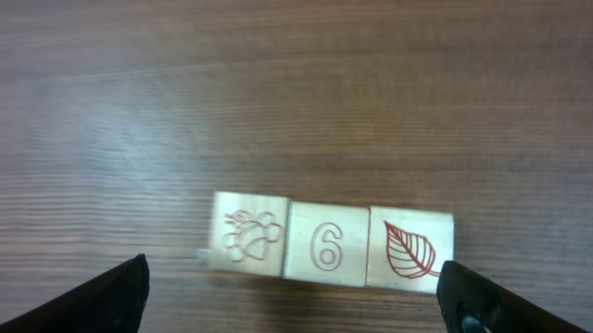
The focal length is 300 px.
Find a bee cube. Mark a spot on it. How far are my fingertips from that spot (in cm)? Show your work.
Where the fingertips would meet: at (293, 275), depth ≈ 9.5 cm
Bee cube: at (247, 225), depth ≈ 11.6 cm
Ahead = object depth - fingertip depth = 11.6 - 9.5 = 2.1 cm
Right of the fingertips ≈ -1.7 cm
Down from the fingertips ≈ -1.2 cm
Straight-line distance = √(ahead² + right² + down²) = √(2.1² + (-1.7)² + (-1.2)²) = 3.0 cm
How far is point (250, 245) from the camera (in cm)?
11.5
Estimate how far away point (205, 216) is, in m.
0.148
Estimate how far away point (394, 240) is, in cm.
11.0
